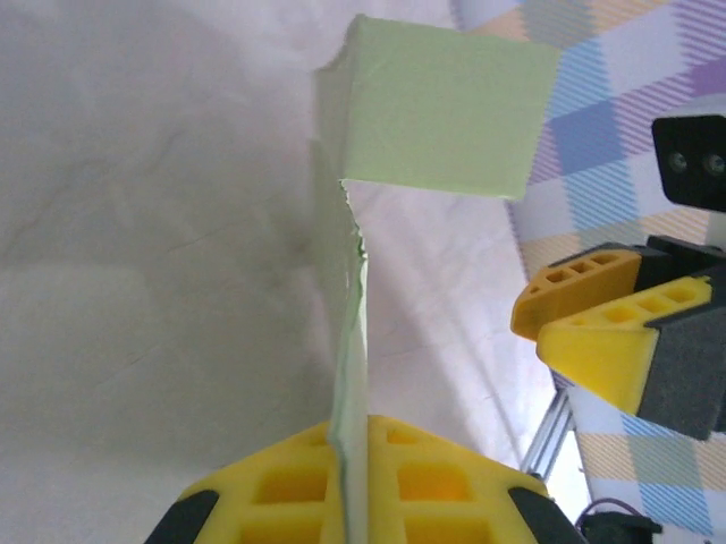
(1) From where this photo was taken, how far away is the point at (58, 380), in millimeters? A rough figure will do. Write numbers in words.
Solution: Two hundred millimetres
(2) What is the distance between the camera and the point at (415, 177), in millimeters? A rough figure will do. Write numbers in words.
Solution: One hundred six millimetres
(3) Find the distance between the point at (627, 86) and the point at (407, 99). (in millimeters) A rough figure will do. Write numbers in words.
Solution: Six hundred seventy-one millimetres
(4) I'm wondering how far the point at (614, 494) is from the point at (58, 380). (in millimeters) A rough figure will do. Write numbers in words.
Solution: Eight hundred seventy-nine millimetres
